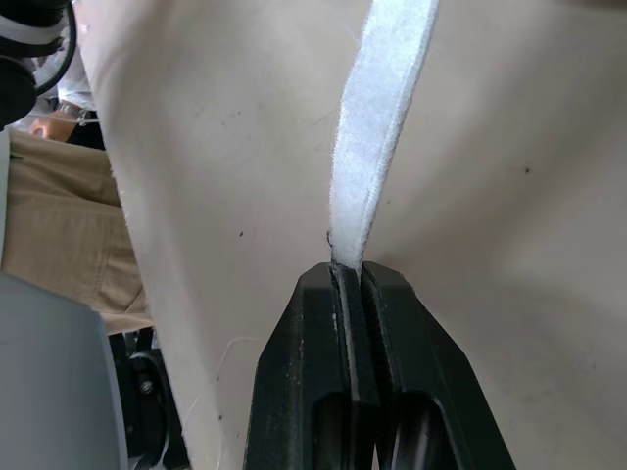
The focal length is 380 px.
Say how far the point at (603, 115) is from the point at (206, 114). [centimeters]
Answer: 15.3
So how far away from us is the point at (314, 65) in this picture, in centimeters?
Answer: 13.4
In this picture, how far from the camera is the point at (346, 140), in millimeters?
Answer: 89
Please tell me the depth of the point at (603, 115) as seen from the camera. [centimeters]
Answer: 7.6
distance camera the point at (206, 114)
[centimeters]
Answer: 17.8
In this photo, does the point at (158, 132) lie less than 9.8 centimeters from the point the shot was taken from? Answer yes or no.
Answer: No.
